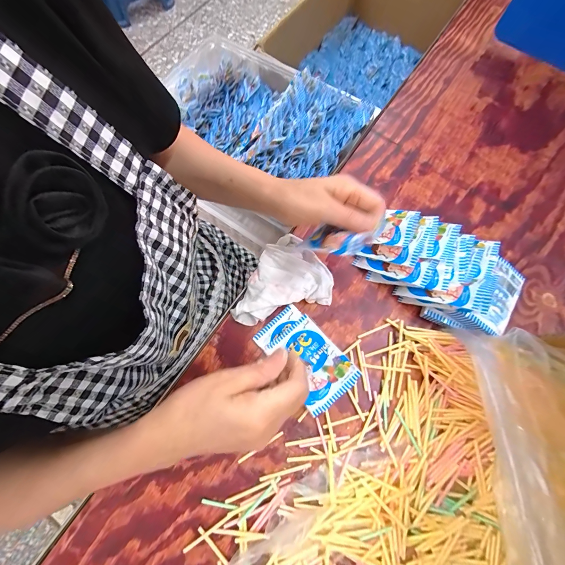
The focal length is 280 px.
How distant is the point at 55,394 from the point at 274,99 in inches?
28.33

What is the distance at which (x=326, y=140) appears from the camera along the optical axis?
1.760ft

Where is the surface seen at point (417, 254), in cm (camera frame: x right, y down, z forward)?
(17.9, -3.7, 36.9)

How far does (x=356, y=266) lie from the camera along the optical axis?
40.9cm

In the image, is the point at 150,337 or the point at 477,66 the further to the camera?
the point at 477,66

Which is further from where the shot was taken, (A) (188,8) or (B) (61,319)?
(A) (188,8)

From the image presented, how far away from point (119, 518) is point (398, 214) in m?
0.501

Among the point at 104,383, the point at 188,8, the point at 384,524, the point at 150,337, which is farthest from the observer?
the point at 188,8

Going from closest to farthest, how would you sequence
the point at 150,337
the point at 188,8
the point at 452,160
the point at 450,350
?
the point at 150,337, the point at 450,350, the point at 452,160, the point at 188,8

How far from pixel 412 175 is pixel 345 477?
44.8cm

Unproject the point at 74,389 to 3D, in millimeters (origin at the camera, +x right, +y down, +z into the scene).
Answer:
(-151, 78, 204)

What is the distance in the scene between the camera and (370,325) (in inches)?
15.23

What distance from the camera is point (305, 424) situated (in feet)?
1.132

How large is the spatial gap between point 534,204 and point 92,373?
631mm

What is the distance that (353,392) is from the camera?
13.95 inches

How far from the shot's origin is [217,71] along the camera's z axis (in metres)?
0.642

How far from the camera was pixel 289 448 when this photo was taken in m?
0.336

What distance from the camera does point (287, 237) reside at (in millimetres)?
392

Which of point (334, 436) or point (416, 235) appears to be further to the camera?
point (416, 235)

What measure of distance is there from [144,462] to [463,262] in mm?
405

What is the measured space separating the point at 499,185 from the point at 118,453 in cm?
61.8

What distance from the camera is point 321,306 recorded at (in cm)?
39.4

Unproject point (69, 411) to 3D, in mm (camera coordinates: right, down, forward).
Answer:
(-156, 95, 206)
